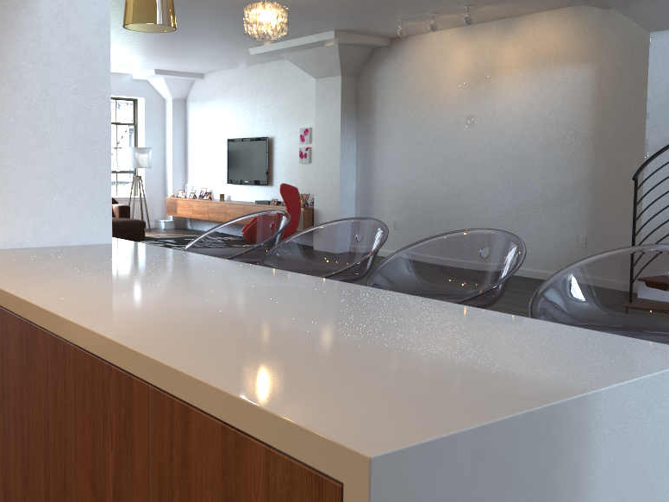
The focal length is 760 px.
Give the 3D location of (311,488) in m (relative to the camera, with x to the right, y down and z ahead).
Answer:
(-0.03, 0.32, 1.03)

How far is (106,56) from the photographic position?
335cm

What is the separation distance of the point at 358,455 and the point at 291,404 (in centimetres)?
21

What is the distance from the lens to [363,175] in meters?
11.0

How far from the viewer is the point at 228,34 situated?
10.1 meters

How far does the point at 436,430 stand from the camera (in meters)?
1.03

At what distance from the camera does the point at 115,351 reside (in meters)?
1.53

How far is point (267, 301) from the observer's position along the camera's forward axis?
2006 millimetres

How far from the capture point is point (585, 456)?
1234 mm

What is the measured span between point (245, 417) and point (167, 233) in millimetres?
13198

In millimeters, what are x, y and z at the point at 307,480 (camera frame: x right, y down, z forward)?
(-37, 310, 1041)

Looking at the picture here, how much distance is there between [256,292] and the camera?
2140 mm

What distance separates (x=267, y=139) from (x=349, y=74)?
238 cm

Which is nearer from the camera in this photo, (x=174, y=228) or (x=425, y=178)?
(x=425, y=178)

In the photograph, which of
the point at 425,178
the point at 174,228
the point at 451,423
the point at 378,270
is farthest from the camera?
the point at 174,228

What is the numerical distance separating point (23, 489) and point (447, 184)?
8154 millimetres

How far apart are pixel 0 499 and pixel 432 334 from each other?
145 centimetres

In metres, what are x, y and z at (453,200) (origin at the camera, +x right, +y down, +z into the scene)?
(1.50, -0.64, 9.70)

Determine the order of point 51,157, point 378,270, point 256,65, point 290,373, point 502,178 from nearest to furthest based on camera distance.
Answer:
point 290,373
point 378,270
point 51,157
point 502,178
point 256,65

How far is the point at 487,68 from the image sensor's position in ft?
30.0

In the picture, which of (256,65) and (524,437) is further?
(256,65)

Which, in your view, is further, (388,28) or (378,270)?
(388,28)

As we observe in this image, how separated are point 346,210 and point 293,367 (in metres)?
9.78
